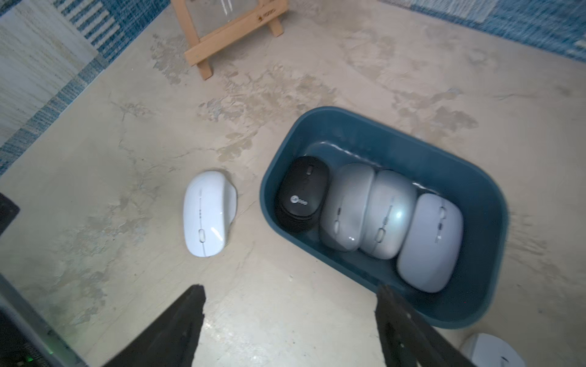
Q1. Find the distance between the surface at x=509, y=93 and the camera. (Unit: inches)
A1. I'd estimate 13.0 inches.

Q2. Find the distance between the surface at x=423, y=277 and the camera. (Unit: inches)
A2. I'd estimate 9.3 inches.

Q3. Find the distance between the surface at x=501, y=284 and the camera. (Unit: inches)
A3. I'd estimate 9.7 inches.

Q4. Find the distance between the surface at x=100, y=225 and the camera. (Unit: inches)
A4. I'd estimate 12.0 inches.

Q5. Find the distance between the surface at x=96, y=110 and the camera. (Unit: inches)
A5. I'd estimate 14.9 inches.

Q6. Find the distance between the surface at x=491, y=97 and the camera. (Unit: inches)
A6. I'd estimate 12.9 inches.

